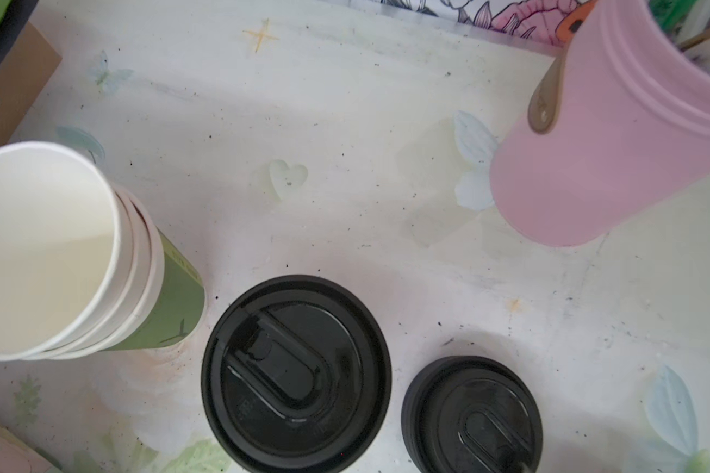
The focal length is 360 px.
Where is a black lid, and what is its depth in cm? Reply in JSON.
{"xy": [296, 378], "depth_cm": 15.7}
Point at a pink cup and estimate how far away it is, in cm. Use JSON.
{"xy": [654, 124], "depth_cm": 16.8}
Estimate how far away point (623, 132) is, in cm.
18.0
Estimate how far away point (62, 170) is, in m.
0.160
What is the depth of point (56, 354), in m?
0.155
